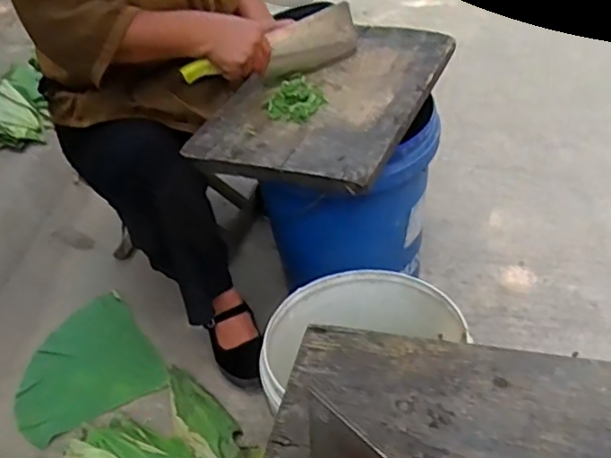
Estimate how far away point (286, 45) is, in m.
0.922
